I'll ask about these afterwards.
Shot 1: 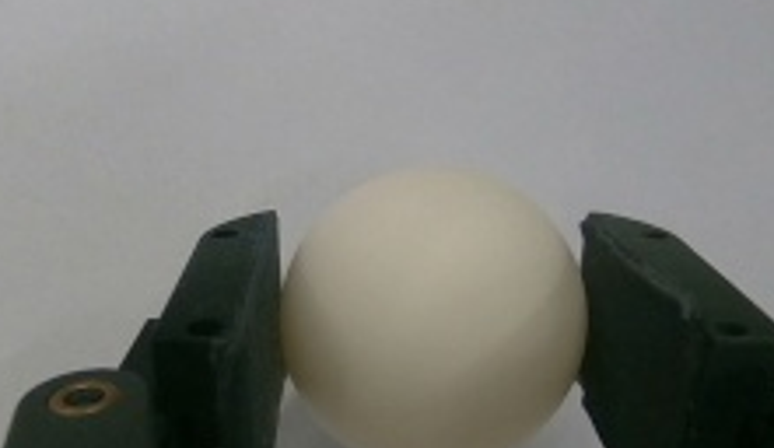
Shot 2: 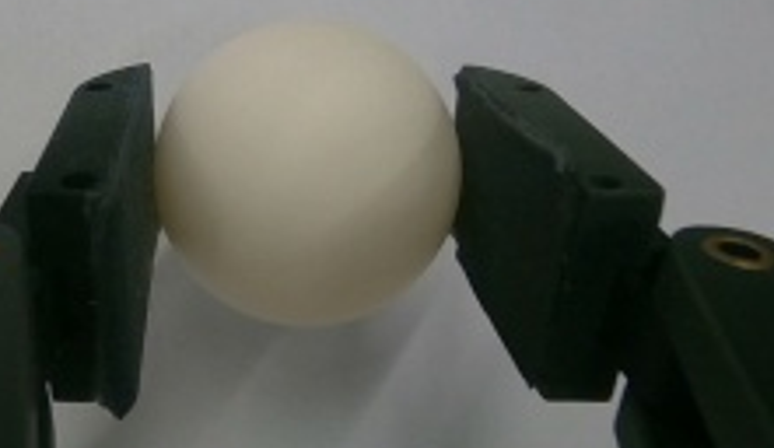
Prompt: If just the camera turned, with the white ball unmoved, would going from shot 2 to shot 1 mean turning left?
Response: Yes.

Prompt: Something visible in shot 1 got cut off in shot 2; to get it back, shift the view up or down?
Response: Up.

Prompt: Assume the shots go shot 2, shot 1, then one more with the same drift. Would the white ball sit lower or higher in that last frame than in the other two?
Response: Lower.

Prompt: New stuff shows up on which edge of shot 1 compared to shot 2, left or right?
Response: Left.

